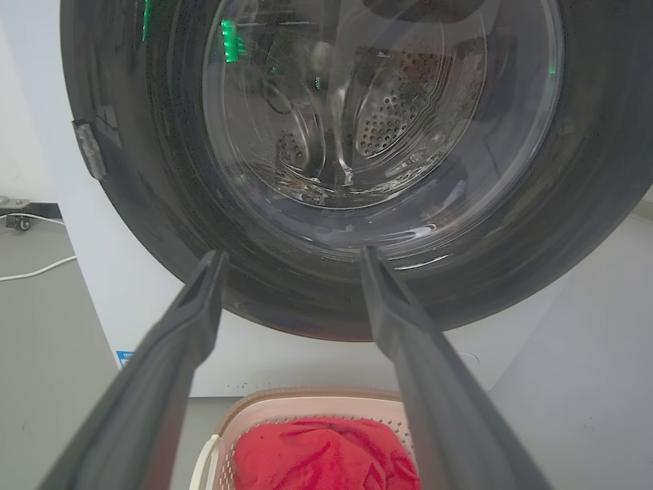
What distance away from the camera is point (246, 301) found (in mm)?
354

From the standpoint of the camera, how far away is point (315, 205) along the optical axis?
0.386 m

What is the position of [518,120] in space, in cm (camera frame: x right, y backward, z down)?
(18.4, -32.2, -11.9)

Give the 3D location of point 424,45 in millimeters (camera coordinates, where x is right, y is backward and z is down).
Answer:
(90, -302, -183)

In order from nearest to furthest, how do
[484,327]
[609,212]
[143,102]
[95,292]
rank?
[143,102], [609,212], [95,292], [484,327]

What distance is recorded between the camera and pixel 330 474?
40.4 cm

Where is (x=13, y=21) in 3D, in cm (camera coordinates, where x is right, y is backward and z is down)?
(-24.2, -22.6, -17.3)

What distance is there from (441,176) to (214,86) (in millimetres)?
253

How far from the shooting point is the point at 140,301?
1.305 ft

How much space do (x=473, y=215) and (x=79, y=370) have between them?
68.5 centimetres

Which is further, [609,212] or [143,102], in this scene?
[609,212]

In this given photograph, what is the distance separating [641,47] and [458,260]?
0.221 meters

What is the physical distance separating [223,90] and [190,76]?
1.23 inches

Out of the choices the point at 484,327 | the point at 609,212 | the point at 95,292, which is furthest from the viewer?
the point at 484,327

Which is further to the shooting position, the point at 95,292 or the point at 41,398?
the point at 41,398

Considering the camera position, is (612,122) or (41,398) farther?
(41,398)

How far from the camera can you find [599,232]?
32.2cm

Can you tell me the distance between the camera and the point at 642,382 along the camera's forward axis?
692mm

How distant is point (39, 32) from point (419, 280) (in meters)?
0.400

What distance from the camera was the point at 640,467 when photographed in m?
0.547

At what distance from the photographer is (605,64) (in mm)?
253

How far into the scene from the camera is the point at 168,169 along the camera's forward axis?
28.5 centimetres

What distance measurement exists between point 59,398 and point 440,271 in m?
0.634
